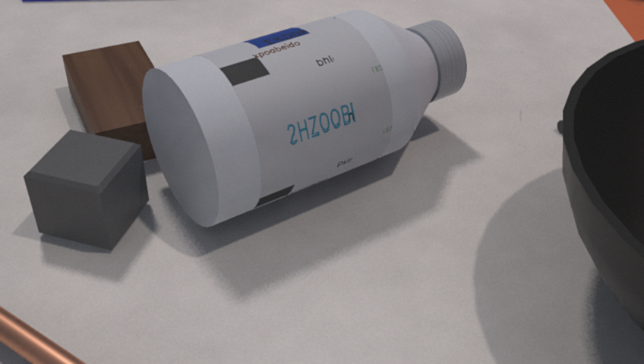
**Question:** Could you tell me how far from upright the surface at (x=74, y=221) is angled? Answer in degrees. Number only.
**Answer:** 0

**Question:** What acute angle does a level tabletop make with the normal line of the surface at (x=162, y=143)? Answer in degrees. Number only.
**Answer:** 0

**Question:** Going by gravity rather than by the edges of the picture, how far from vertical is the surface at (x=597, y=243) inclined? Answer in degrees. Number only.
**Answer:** 16

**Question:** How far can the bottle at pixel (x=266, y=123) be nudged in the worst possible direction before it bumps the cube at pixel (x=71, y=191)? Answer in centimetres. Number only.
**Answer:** 0.8

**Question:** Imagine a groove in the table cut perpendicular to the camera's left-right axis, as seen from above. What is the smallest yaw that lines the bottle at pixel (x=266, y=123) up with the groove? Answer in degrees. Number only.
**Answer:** 54

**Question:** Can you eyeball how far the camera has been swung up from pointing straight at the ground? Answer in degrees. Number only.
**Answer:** 51

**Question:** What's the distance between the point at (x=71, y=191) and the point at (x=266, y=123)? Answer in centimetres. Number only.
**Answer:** 6.4

